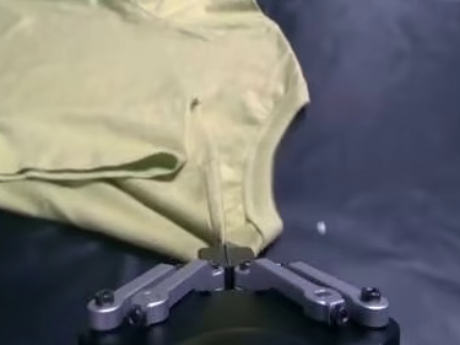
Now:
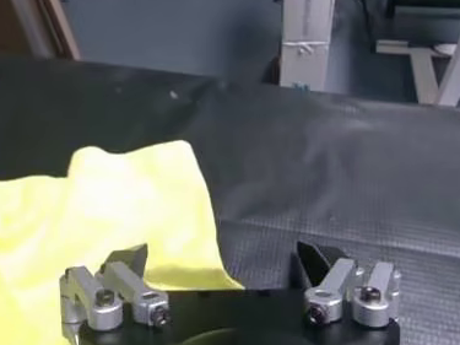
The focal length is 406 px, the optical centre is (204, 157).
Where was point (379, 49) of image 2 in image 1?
hidden
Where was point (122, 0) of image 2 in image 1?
out of view
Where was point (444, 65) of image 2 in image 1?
hidden
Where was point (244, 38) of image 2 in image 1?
hidden
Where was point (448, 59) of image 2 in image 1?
hidden
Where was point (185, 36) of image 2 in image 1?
hidden
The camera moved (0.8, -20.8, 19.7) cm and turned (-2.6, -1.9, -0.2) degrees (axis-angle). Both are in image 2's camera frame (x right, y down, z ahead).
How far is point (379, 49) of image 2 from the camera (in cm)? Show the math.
In image 1: hidden, so can't triangulate
Depth by eye ~ 166.9 cm
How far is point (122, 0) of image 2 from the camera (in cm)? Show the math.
In image 1: out of view, so can't triangulate
Depth by eye ~ 229.5 cm
